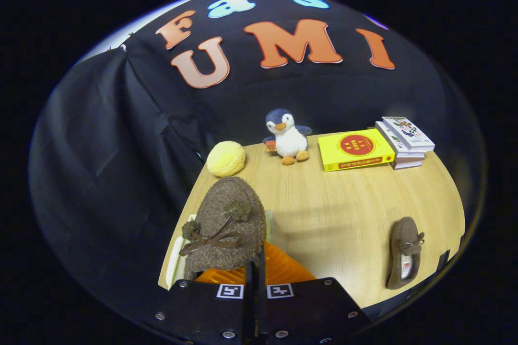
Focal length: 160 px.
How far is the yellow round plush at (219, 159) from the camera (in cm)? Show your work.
Actual span ≈ 16.0 cm
Opposite edges: (206, 162), (245, 155)
Apparent span = √((245 - 206)² + (162 - 155)²) = 40 px
Depth = focal length × actual span / apparent span = 160 × 16.0 / 40 = 64.0 cm
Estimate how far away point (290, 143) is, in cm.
54.3
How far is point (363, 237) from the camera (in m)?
0.302
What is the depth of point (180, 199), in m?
1.089
